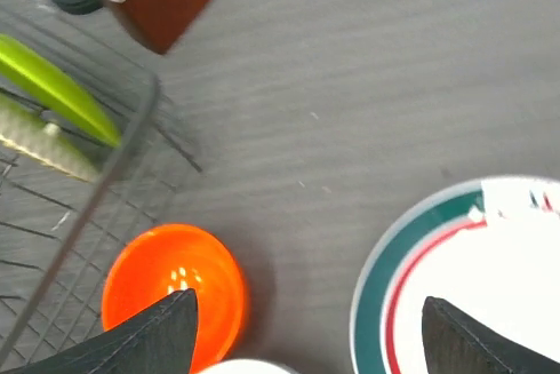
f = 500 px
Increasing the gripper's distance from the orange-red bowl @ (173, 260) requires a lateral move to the right.
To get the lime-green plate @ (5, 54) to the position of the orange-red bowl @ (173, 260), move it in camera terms 9.7 cm right, 13.6 cm down and 5.0 cm forward.
